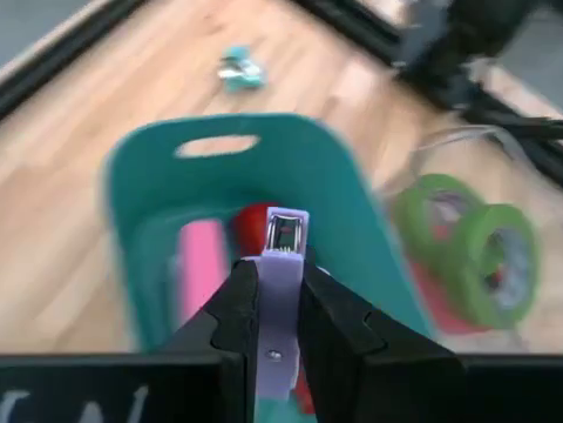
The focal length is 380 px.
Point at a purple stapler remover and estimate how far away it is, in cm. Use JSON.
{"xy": [283, 254], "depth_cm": 9.8}
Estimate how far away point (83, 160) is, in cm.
34.8
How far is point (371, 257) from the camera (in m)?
0.289
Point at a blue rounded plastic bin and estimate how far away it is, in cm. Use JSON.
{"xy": [168, 189], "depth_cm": 31.4}
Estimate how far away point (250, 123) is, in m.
0.282
